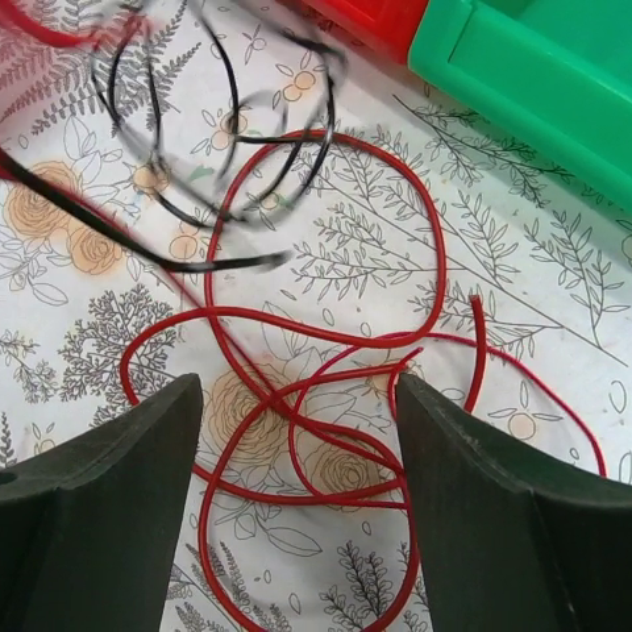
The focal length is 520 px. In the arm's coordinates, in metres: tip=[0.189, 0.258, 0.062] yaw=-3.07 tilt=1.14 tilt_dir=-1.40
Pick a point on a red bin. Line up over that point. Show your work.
Red bin: at (385, 25)
Going straight down, the gripper lands at: (326, 405)
Offset right in the picture ≈ 0.030 m
Offset up in the picture ≈ 0.132 m
Picture right, in the arm's axes = (cos(yaw), sin(yaw)) = (cos(-3.07), sin(-3.07)) = (-0.997, -0.072)
Picture up, in the arm's axes = (-sin(yaw), cos(yaw)) = (0.072, -0.997)
Move = offset right · picture right + offset up · picture up = 0.030 · (-0.997, -0.072) + 0.132 · (0.072, -0.997) = (-0.020, -0.134) m
Target = tip + move = (0.189, 0.258) + (-0.020, -0.134) = (0.169, 0.124) m
Distance to move = √((-0.020)² + (-0.134)²) = 0.135 m
Already lined up (within 0.02 m)? 0.135 ≥ 0.02, so no
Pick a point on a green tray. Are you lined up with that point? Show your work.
Green tray: at (607, 84)
Going straight down, the gripper lands at: (326, 405)
Offset right in the picture ≈ 0.095 m
Offset up in the picture ≈ 0.088 m
Picture right, in the arm's axes = (cos(yaw), sin(yaw)) = (cos(-3.07), sin(-3.07)) = (-0.997, -0.072)
Picture up, in the arm's axes = (-sin(yaw), cos(yaw)) = (0.072, -0.997)
Move = offset right · picture right + offset up · picture up = 0.095 · (-0.997, -0.072) + 0.088 · (0.072, -0.997) = (-0.088, -0.095) m
Target = tip + move = (0.189, 0.258) + (-0.088, -0.095) = (0.101, 0.163) m
Distance to move = √((-0.088)² + (-0.095)²) = 0.129 m
Lined up (within 0.02 m)? 0.129 ≥ 0.02, so no
